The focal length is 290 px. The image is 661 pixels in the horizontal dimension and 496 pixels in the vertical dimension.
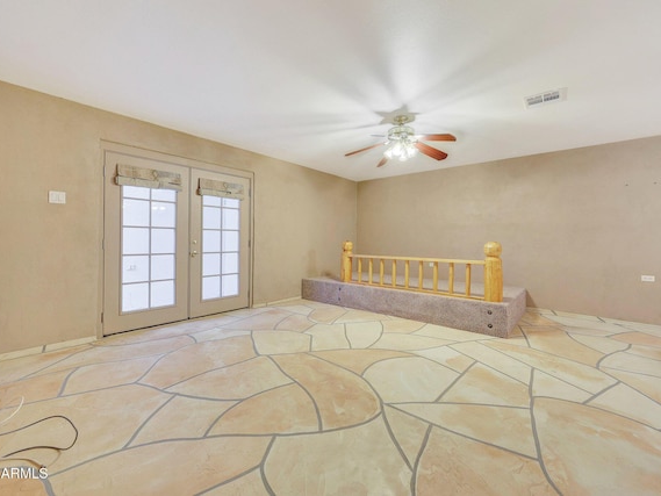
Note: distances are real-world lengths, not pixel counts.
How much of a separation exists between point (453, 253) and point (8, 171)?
5.86 metres

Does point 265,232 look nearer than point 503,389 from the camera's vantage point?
No

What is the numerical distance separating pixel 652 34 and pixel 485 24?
113 centimetres

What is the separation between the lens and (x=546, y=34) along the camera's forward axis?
1882 millimetres

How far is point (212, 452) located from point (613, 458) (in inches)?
80.5

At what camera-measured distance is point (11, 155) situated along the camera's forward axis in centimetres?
267

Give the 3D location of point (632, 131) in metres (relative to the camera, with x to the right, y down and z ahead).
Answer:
(3.78, -1.45, 3.50)

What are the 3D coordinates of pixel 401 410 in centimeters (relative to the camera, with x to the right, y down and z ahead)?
(46, 105, 183)

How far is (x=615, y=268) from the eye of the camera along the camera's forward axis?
3890 mm

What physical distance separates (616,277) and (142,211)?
6307 millimetres

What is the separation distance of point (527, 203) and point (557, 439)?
13.0 ft

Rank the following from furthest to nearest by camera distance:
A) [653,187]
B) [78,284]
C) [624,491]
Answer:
[653,187]
[78,284]
[624,491]

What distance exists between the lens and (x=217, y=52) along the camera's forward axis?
218 cm

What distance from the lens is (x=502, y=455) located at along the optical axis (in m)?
1.43

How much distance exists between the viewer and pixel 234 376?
7.50 feet

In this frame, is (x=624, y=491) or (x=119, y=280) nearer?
(x=624, y=491)

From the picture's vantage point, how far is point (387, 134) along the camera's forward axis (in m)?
3.57

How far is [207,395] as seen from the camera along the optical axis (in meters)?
2.02

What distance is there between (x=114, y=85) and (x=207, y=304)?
2.74 m

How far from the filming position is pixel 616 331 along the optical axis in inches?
134

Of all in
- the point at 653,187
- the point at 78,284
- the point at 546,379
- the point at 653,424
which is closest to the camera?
the point at 653,424

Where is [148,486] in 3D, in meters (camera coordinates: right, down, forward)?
(-0.81, 1.06, 1.29)

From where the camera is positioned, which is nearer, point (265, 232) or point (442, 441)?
point (442, 441)
